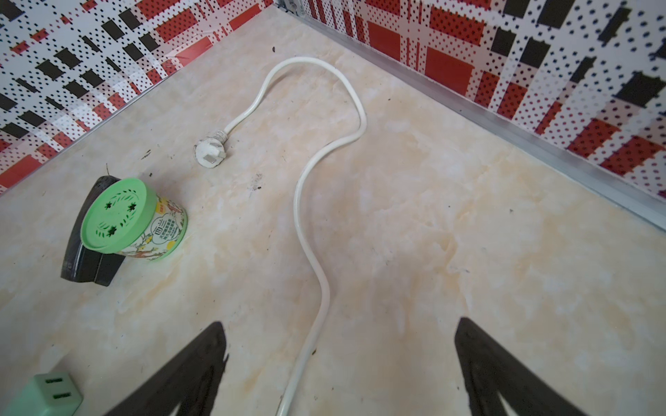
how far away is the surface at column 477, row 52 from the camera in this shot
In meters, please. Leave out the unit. 0.256
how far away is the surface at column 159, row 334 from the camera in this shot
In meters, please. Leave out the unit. 0.208
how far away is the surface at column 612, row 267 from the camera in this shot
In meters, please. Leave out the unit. 0.156
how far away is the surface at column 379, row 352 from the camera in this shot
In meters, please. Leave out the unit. 0.166
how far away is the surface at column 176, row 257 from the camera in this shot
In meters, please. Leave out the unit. 0.239
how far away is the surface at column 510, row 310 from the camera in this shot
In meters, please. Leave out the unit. 0.159
